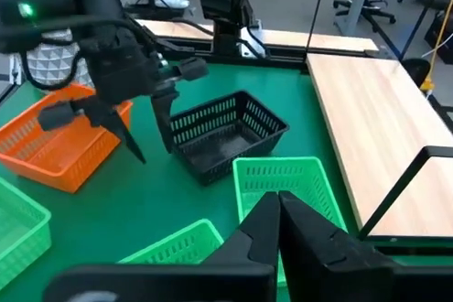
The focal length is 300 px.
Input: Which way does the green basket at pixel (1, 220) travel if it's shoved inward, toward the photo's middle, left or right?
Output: Right.
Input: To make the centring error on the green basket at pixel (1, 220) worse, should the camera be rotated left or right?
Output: Right.
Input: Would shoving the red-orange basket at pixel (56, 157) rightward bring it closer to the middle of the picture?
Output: Yes.
